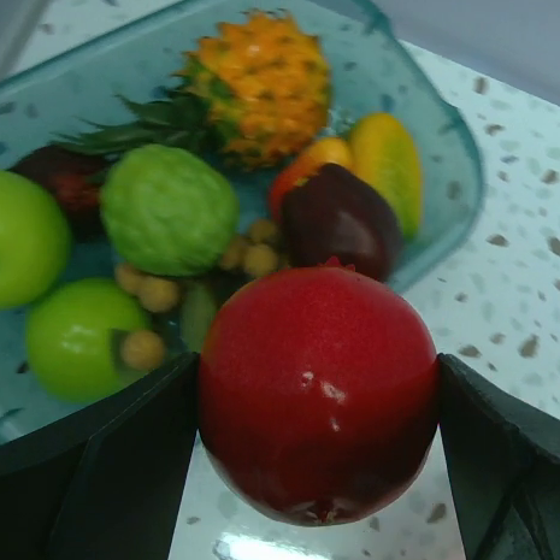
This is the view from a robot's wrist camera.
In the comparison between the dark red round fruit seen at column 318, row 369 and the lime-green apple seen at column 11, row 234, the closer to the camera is the dark red round fruit.
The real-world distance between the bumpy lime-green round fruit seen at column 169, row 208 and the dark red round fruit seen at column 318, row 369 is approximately 18.1 cm.
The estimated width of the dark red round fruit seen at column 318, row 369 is 6.5 cm.
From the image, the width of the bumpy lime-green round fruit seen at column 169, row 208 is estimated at 7.3 cm.
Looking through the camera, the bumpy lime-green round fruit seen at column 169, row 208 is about 25.7 cm away.
